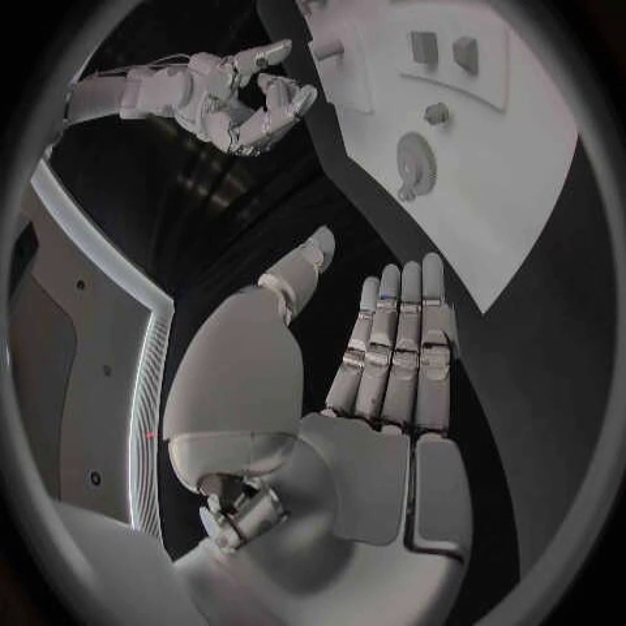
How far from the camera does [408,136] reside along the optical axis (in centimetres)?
14.6

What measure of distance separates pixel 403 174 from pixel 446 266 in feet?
0.403

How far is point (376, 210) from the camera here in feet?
1.307

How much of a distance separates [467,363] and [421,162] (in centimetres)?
26.7

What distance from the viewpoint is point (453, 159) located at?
11.2cm

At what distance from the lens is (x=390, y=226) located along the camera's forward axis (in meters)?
0.359

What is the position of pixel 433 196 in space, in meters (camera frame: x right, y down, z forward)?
(0.144, -0.113, 0.168)

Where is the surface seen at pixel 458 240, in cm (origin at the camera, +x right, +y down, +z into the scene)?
(16.6, -6.7, 15.9)

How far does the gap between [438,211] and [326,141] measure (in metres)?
0.472

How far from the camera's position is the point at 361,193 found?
435 mm

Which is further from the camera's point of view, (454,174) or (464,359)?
(464,359)

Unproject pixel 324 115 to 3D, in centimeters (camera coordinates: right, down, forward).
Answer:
(2.3, -42.9, 36.4)

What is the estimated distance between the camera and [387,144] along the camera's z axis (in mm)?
202

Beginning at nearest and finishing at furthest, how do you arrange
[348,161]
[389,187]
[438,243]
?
[438,243], [389,187], [348,161]

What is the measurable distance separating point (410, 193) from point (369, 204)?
9.55 inches

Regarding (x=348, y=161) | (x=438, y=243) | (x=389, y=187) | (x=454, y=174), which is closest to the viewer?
(x=454, y=174)

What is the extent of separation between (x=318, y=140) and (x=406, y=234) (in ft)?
1.610

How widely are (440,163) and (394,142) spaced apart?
8.6 cm

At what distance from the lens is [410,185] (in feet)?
0.577

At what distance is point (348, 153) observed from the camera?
1.204 feet

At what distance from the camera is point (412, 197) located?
0.205 metres

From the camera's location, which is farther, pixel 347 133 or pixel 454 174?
pixel 347 133
